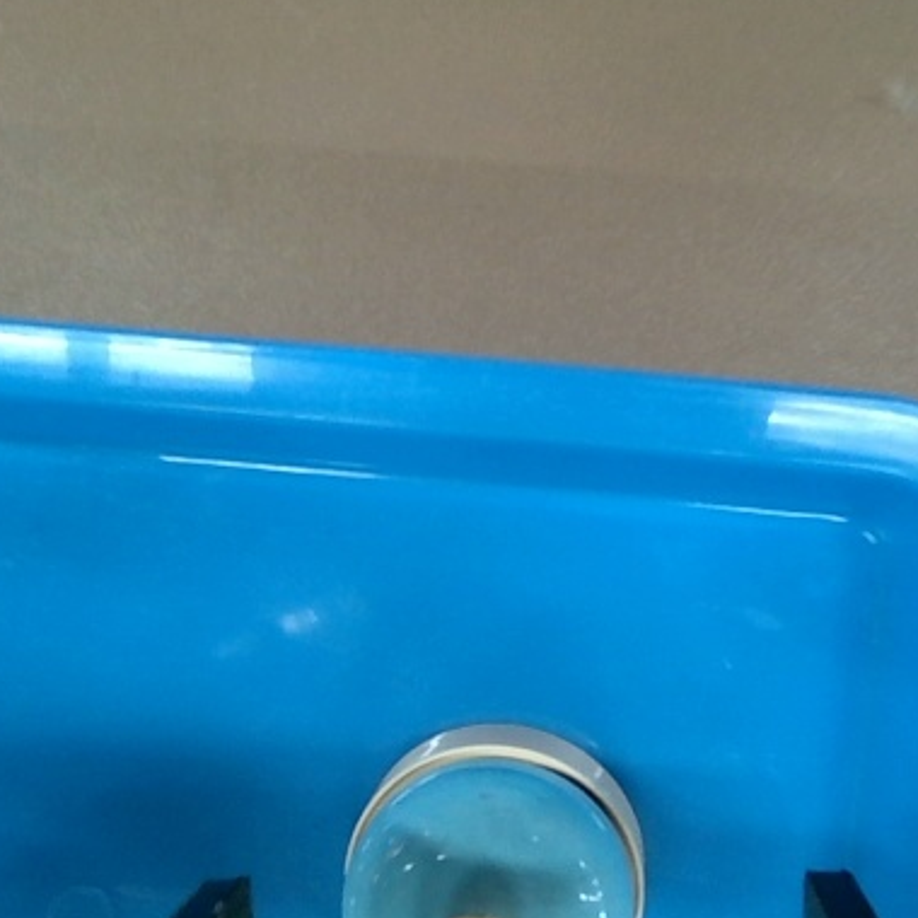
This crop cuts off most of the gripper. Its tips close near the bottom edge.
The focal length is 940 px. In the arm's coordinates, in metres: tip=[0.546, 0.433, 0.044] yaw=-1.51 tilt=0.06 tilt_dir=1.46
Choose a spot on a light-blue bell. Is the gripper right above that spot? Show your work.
Light-blue bell: at (496, 909)
Spot straight below the gripper: (535, 862)
Error right in the picture ~ -0.006 m
Error up in the picture ~ -0.008 m
Picture right, in the arm's axes = (cos(yaw), sin(yaw)) = (cos(-1.51), sin(-1.51)) = (0.061, -0.998)
Picture up, in the arm's axes = (-sin(yaw), cos(yaw)) = (0.998, 0.061)
Move = error right * picture right + error up * picture up = -0.006 * (0.061, -0.998) + (-0.008) * (0.998, 0.061) = (-0.008, 0.006) m
Goal = tip + move = (0.546, 0.433) + (-0.008, 0.006) = (0.538, 0.439) m
Distance to move = sqrt((-0.008)**2 + 0.006**2) = 0.010 m
Lined up (within 0.02 m)? 0.010 < 0.02, so yes
